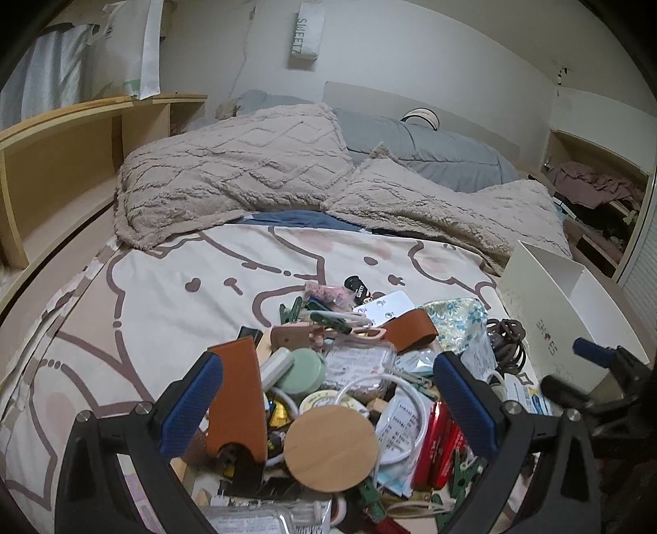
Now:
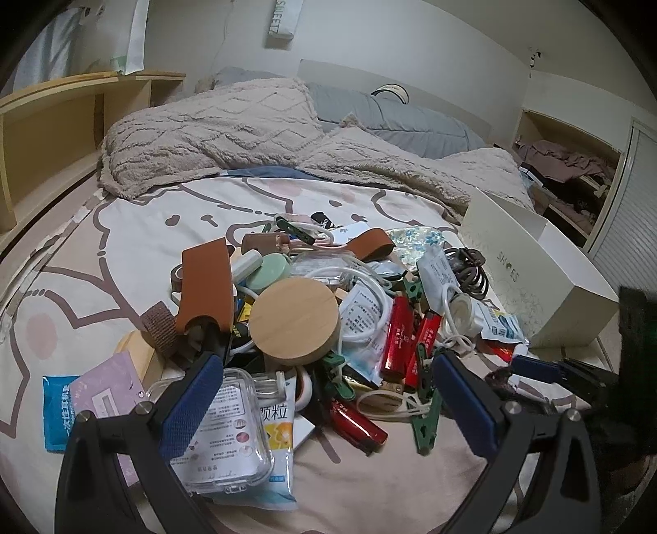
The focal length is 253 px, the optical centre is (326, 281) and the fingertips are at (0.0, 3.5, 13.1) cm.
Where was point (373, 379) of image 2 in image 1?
[404, 491]
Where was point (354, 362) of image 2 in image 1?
[388, 478]
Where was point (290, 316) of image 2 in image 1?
[328, 450]
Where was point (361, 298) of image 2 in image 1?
[400, 412]
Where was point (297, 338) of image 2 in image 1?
[334, 472]
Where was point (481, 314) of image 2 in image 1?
[515, 397]
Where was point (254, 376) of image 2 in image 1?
[291, 505]
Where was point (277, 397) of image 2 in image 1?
[314, 523]
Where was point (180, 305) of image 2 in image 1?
[210, 422]
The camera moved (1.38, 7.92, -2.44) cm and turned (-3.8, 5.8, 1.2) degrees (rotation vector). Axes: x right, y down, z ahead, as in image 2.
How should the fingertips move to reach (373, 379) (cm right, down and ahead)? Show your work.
In image 1: (404, 491)
Lens distortion: too large to triangulate
Depth ≈ 18.2 cm
Right of the camera ≈ 3.6 cm
Down from the camera ≈ 7.5 cm
From the fingertips = (right, down, depth) - fingertips = (3.6, 7.5, 18.2) - (0.0, 3.5, 13.1) = (3.6, 4.0, 5.1) cm
Between the fingers? no
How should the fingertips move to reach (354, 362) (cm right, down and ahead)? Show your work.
In image 1: (388, 478)
Lens distortion: too large to triangulate
Depth ≈ 18.5 cm
Right of the camera ≈ 2.2 cm
Down from the camera ≈ 6.1 cm
From the fingertips = (right, down, depth) - fingertips = (2.2, 6.1, 18.5) - (0.0, 3.5, 13.1) = (2.2, 2.6, 5.4) cm
Between the fingers? no
